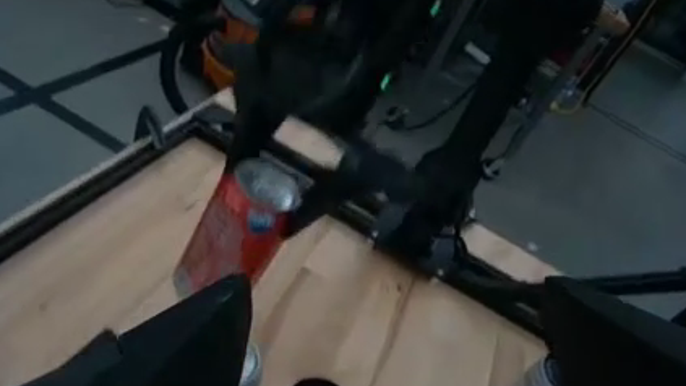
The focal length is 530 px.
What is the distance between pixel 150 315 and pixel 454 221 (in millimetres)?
416

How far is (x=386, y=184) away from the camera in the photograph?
13.83 inches

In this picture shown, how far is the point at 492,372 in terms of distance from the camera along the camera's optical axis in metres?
0.663

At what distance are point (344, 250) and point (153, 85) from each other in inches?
73.28

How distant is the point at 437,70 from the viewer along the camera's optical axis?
3.162 metres

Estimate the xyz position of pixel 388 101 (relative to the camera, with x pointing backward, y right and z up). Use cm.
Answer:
(-302.8, 26.2, 52.3)

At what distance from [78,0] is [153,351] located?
300.2cm

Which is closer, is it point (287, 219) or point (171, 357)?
point (171, 357)

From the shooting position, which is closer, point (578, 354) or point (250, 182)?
point (578, 354)

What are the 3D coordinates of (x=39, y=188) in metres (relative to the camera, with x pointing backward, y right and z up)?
(-1.649, -0.945, 0.012)

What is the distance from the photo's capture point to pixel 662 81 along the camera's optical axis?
554.9 cm

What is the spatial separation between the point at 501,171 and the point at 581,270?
28.16 inches

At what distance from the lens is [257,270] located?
40.9 cm

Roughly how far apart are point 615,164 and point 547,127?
541 mm

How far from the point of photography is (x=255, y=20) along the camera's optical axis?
2.163 metres

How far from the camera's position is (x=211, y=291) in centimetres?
9.4

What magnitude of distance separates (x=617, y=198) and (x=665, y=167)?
1103 mm

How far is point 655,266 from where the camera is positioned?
276.3cm

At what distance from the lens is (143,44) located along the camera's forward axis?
2.532 m

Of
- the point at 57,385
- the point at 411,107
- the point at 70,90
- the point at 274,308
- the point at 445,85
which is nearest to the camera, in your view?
the point at 57,385

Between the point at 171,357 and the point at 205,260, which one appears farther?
the point at 205,260

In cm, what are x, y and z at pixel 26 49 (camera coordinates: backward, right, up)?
(-217.0, -128.8, 58.4)

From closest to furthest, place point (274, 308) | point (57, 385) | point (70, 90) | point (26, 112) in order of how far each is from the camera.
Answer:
point (57, 385), point (274, 308), point (26, 112), point (70, 90)
